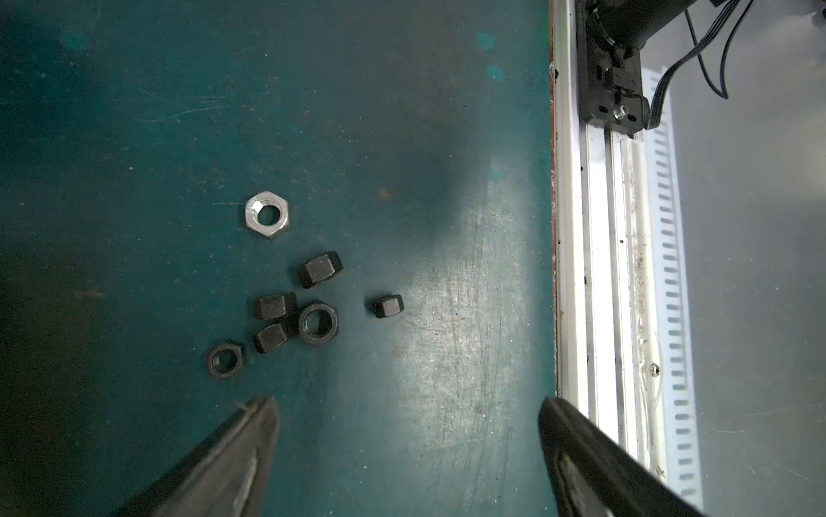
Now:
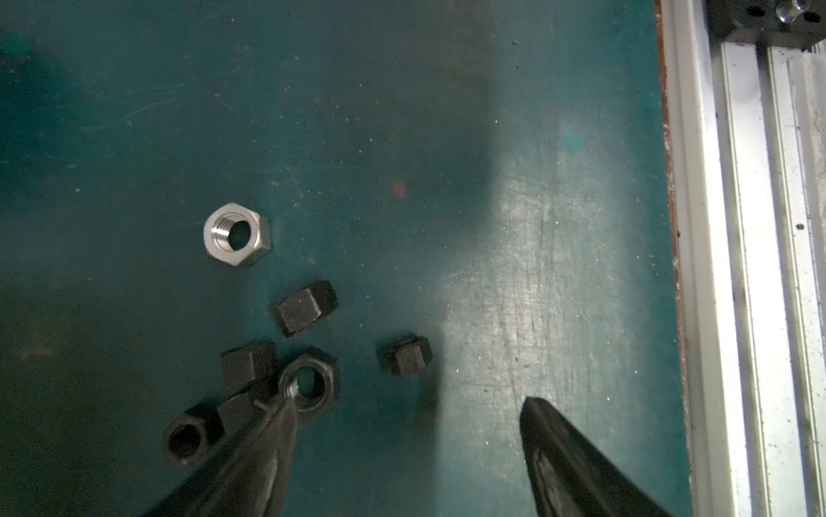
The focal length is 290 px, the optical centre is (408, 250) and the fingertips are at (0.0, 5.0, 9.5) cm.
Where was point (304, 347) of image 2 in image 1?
[314, 298]
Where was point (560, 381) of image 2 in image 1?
[483, 328]
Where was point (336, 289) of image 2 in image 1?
[340, 258]
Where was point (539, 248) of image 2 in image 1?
[474, 242]
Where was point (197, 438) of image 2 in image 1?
[234, 359]
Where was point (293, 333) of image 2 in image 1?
[312, 285]
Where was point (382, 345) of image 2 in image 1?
[369, 300]
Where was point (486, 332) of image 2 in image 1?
[438, 295]
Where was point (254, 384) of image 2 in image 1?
[283, 319]
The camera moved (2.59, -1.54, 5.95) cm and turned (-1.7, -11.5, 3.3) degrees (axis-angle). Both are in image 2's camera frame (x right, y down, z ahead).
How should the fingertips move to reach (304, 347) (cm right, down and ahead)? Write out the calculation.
Match in image 1: (314, 298)
Lens distortion: small
Without the rotation = (314, 298) rotated by (1.7, 11.5, -3.3) degrees = (378, 291)
Shift in x = 378 - 304 = 74 px
Pixels from centre = 378 - 408 = -30 px
Depth = (focal length * move right - pixels from centre * move ahead) / shift = (290 * 2.59 - (-30) * 5.95) / 74 = (751.1 - (-178.5)) / 74 = 929.6 / 74 = 12.6 cm
Right of the camera ≈ -4.5 cm
Down from the camera ≈ 4.0 cm
Offset = (right, down, depth) - fingertips = (-4.5, 4.0, 12.6) - (0.0, 5.0, 9.5) = (-4.5, -1.0, 3.1) cm
Is that point where the fingertips would close? no
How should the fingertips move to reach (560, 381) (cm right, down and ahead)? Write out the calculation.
Match in image 1: (483, 328)
Lens distortion: small
Without the rotation = (483, 328) rotated by (1.7, 11.5, -3.3) degrees = (553, 318)
Shift in y = 318 - 381 = -63 px
Pixels from centre = 318 - 250 = 68 px
Depth = (focal length * move down - pixels from centre * move ahead) / shift = (290 * (-1.54) - 68 * 5.95) / (-63) = (-446.6 - 404.6) / (-63) = -851.2 / (-63) = 13.5 cm
Right of the camera ≈ 7.1 cm
Down from the camera ≈ 5.7 cm
Offset = (right, down, depth) - fingertips = (7.1, 5.7, 13.5) - (0.0, 5.0, 9.5) = (7.1, 0.7, 4.0) cm
Is that point where the fingertips would close? no
